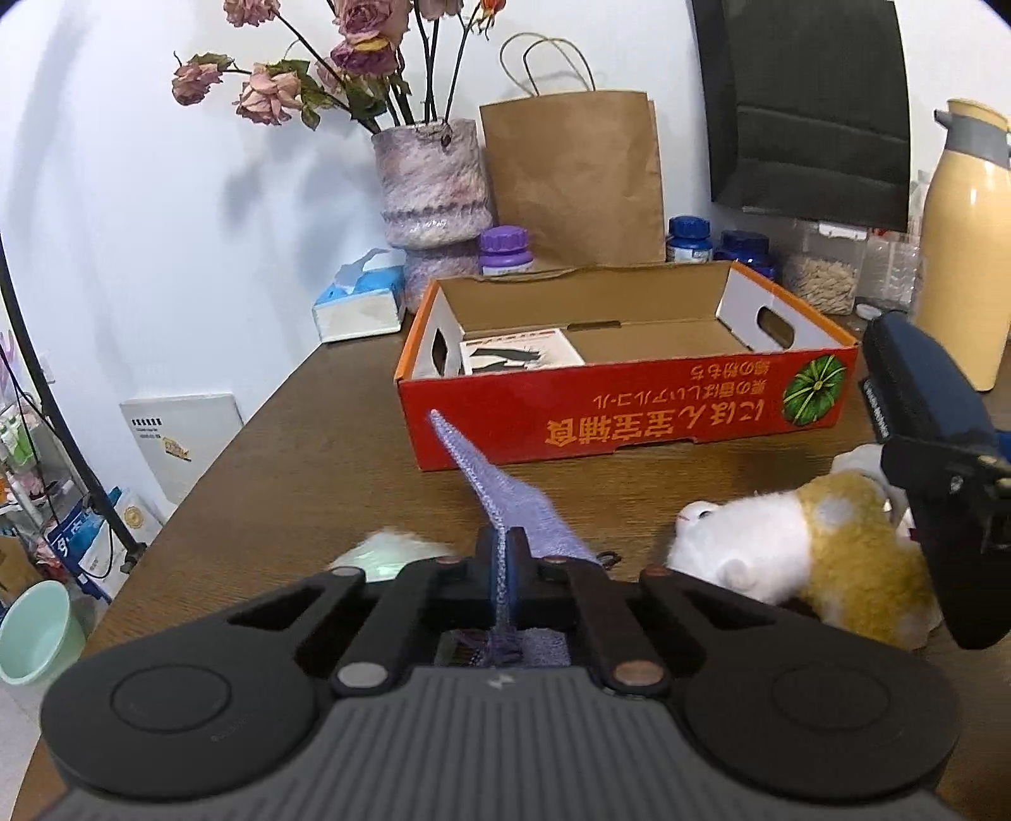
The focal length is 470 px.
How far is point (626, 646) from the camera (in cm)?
6.4
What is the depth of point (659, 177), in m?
0.489
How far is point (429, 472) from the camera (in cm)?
31.4
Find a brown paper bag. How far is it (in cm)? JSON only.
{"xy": [574, 163], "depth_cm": 47.9}
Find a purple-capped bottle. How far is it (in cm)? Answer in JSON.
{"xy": [503, 246], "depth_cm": 49.5}
